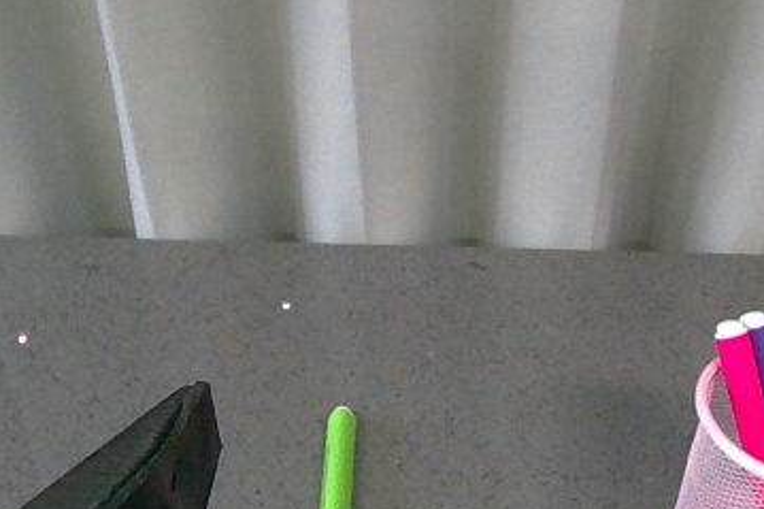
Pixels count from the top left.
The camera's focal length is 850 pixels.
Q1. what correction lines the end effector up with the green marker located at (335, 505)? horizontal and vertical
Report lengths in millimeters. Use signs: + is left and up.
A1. (78, -256)

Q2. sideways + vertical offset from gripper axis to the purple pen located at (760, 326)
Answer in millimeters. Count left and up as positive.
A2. (-117, -149)

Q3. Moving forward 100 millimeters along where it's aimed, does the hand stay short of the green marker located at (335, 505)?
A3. yes

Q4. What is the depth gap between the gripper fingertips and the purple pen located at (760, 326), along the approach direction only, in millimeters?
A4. 226

